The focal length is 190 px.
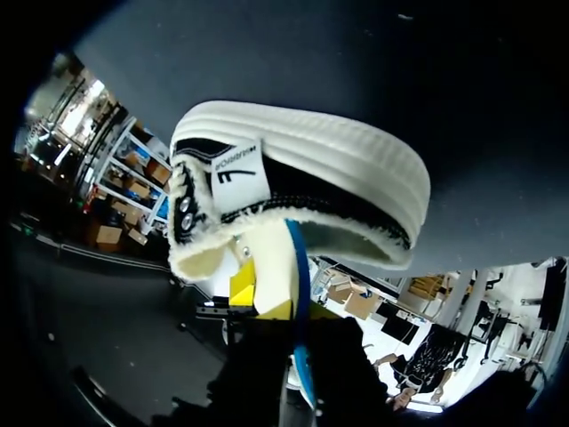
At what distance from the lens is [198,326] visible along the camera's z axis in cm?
331.3

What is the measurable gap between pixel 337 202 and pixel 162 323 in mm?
4423

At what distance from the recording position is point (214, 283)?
361.7cm

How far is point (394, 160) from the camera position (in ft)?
0.231

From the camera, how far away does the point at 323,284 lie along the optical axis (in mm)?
1698

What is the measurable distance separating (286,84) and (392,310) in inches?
129.45

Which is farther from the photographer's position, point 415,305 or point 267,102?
point 415,305

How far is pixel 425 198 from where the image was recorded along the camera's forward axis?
0.078m

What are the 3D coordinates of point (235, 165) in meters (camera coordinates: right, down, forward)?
(-0.033, -0.033, 0.092)

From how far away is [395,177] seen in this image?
0.070m

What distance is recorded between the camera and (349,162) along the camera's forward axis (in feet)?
0.246

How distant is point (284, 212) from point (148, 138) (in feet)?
9.360

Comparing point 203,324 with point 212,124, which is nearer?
point 212,124

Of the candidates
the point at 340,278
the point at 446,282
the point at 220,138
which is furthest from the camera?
the point at 446,282

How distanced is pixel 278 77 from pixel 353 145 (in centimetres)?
5.1

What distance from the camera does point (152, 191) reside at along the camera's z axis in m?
2.275

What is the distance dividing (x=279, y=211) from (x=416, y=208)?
6.4 centimetres

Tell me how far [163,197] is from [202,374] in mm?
3339

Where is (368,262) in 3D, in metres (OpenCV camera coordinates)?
(0.047, 0.023, 0.115)

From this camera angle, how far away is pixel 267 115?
3.74 inches

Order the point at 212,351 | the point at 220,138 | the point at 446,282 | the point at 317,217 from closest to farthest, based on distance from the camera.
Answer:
the point at 317,217 < the point at 220,138 < the point at 446,282 < the point at 212,351

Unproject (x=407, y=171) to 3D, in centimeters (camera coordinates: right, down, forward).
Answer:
(5.0, -2.5, 7.0)
